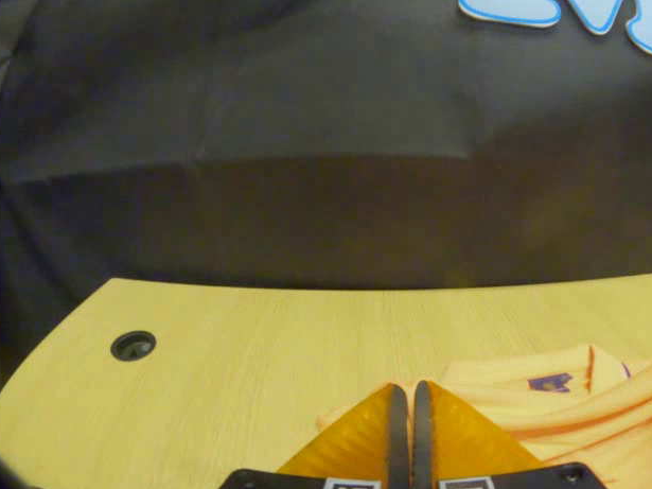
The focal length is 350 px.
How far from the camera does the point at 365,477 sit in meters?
0.076

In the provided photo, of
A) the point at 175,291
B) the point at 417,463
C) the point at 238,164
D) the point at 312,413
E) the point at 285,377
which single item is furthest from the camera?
the point at 175,291

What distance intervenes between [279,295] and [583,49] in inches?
19.34

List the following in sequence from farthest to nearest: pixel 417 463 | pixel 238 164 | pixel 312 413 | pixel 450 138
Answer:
pixel 238 164
pixel 450 138
pixel 312 413
pixel 417 463

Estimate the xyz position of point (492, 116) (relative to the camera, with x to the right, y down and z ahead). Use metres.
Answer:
(0.165, -0.153, 0.296)

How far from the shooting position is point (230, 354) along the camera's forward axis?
11.99 inches

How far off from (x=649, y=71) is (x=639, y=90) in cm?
4.2

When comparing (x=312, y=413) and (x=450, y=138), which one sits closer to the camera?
(x=312, y=413)

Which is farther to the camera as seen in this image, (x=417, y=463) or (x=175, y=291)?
(x=175, y=291)

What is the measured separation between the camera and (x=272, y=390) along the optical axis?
0.260 meters

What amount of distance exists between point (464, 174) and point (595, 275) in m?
0.267

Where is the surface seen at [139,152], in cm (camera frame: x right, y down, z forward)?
(-24.8, -12.7, 37.6)

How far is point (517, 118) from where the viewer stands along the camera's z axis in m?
0.291

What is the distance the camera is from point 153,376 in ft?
0.892

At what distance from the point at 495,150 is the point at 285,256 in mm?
272

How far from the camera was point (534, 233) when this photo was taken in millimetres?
346

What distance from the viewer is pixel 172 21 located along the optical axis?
31.3cm

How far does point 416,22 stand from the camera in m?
0.275

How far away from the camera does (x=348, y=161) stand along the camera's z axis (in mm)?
341

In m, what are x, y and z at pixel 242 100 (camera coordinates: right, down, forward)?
(-0.100, -0.174, 0.335)

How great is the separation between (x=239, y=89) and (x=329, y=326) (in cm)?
30.2

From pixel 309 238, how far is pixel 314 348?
14.1 centimetres

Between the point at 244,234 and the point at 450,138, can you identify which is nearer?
the point at 450,138
